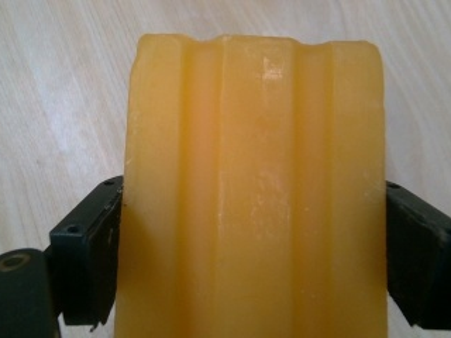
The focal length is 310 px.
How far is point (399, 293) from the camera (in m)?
0.077
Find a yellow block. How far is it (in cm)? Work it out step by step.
Pixel: (254, 226)
Edge pixels: (126, 186), (384, 186)
Span in the image = 384 − 126 = 258 px
Real span ≈ 6.8 cm
Depth = focal length × real span / span in the image = 310 × 6.8 / 258 = 8.2 cm
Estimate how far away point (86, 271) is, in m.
0.066
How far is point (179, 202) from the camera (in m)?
0.080
